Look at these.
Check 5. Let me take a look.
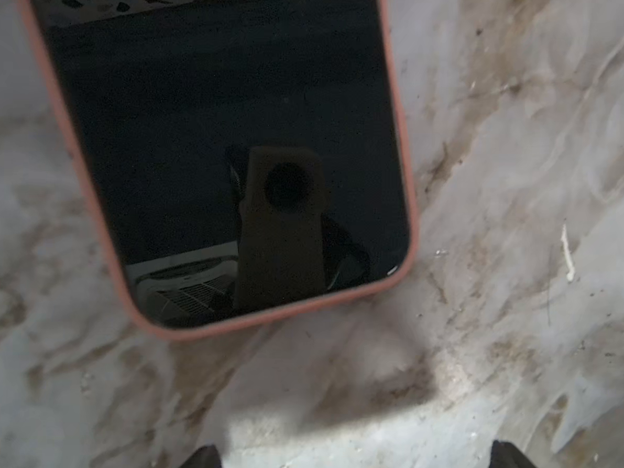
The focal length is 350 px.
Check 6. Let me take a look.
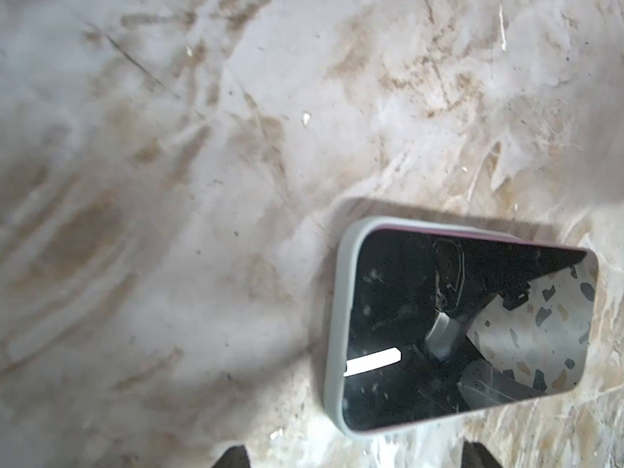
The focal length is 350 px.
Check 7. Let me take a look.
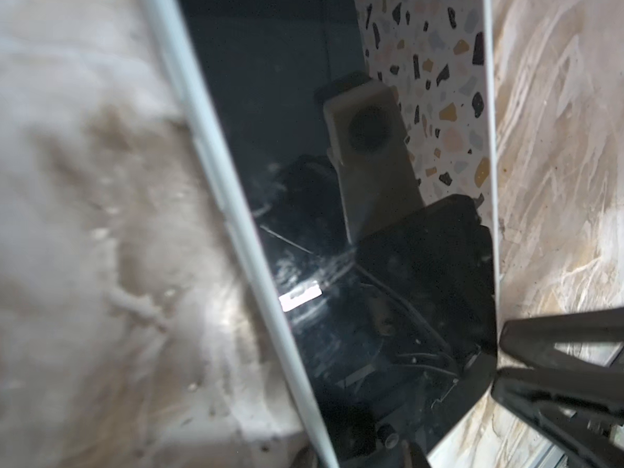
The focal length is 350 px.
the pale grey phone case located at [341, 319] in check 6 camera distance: 12 centimeters.
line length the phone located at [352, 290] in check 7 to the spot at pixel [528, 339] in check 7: 7 centimeters.
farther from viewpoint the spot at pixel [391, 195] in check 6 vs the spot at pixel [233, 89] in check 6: The spot at pixel [391, 195] in check 6.
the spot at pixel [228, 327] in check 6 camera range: 11 centimeters.
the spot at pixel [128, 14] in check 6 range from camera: 10 centimeters.
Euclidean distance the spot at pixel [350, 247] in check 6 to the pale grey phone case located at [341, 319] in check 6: 2 centimeters.
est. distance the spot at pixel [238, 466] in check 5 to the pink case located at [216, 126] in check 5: 9 centimeters.
